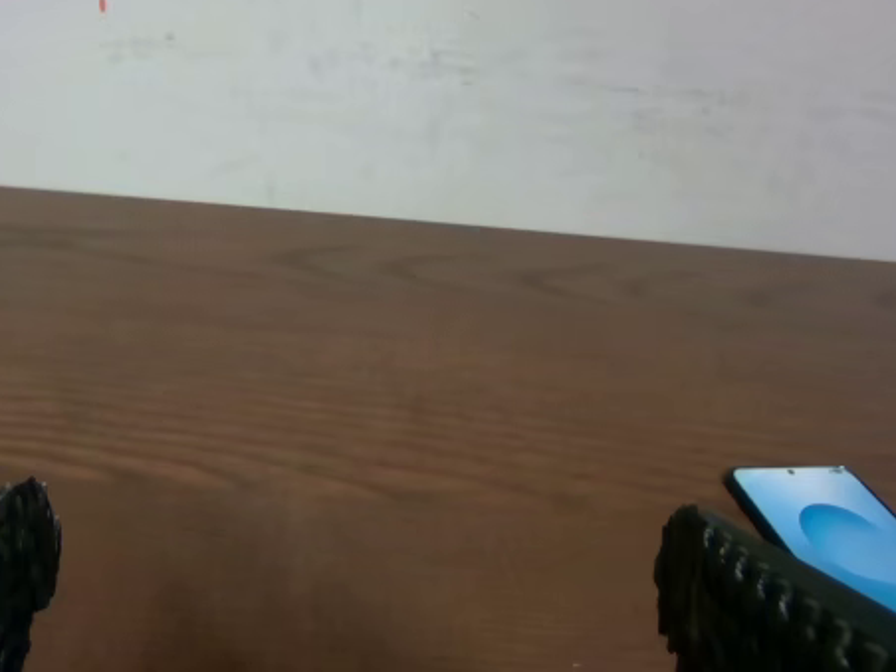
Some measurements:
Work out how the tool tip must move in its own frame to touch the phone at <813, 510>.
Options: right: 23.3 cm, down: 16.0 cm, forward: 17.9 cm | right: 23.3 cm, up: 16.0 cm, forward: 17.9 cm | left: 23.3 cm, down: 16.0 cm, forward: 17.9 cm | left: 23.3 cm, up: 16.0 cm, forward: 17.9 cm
right: 23.3 cm, down: 16.0 cm, forward: 17.9 cm
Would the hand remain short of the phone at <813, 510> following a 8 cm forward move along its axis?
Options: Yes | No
Yes
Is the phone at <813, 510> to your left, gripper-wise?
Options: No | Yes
No
